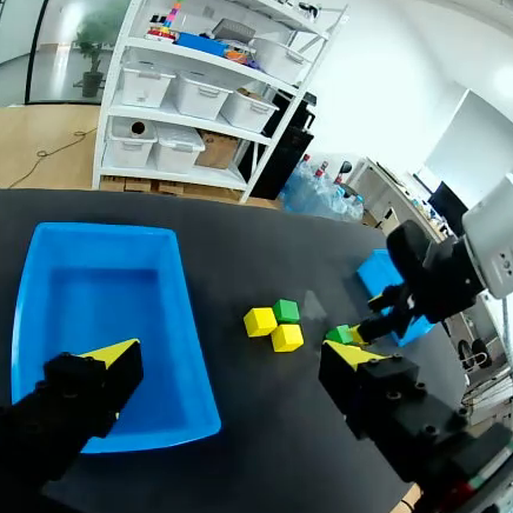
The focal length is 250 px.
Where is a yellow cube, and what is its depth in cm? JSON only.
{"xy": [259, 319], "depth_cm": 31.4}
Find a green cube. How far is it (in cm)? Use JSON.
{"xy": [285, 310], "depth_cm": 34.2}
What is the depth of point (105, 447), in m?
0.12
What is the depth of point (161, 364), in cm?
25.2
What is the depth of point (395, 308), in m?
0.22
